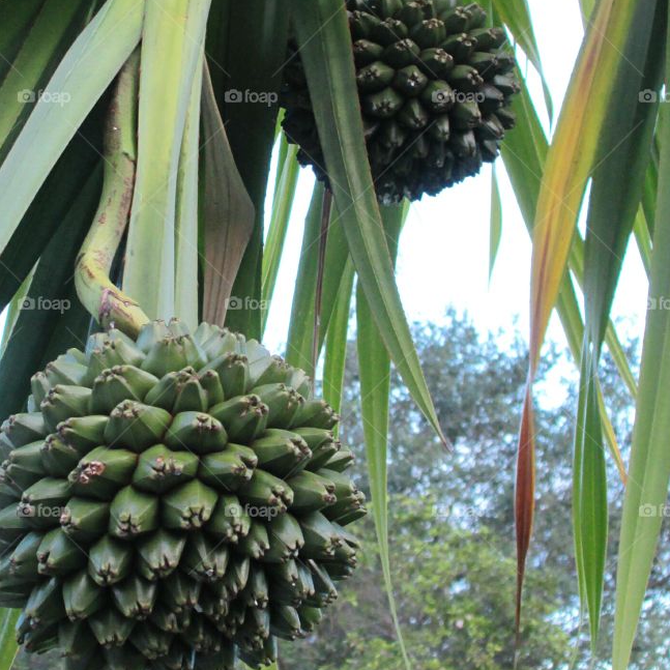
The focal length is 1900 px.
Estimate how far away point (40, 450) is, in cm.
99.4
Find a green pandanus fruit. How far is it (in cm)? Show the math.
Position in the image: (415, 90)
Opposite edges: (328, 180), (468, 5)
Size in the image = √((468 - 328)² + (180 - 5)²) = 224 px
Actual size ≈ 16.5 cm
Distance from the camera = focal length · actual size / size in the image = 1900 · 16.5 / 224 = 140.0 cm
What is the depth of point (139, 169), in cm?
104.3
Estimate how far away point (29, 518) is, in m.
0.991
